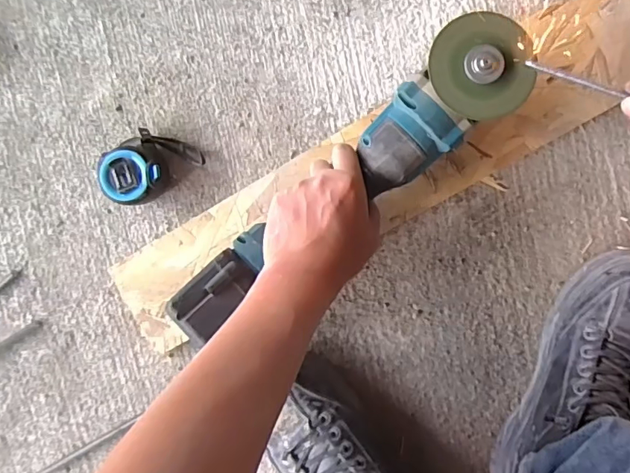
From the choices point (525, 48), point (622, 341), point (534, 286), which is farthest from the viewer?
point (534, 286)

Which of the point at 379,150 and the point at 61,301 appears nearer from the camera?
the point at 379,150

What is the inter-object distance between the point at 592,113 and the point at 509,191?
0.10m

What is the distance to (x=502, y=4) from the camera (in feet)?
1.40

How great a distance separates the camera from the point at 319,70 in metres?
0.47

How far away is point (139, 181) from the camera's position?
473 mm

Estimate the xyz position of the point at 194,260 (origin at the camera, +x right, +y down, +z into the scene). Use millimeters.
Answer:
(-122, 20, 509)

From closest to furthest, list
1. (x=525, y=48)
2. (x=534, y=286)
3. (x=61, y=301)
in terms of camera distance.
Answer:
(x=525, y=48)
(x=534, y=286)
(x=61, y=301)

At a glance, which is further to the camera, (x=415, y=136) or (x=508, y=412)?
(x=508, y=412)

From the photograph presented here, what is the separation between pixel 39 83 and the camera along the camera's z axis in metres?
0.51

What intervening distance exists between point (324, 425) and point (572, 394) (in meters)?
0.22

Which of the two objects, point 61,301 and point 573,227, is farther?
point 61,301

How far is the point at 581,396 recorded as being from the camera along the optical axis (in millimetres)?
409

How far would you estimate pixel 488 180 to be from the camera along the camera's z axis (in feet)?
1.52

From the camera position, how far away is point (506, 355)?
0.49 meters

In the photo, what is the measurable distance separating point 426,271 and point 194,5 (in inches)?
14.16

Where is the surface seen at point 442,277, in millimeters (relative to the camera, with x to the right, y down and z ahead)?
(130, 39, 489)

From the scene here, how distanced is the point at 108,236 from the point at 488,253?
39.9cm

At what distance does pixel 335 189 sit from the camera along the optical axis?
376 mm

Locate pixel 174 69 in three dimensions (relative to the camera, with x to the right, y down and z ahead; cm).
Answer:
(-14.4, -17.4, 48.8)

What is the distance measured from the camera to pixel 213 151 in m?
0.50

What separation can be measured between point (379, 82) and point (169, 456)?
1.178 feet

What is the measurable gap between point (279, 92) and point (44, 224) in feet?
0.97
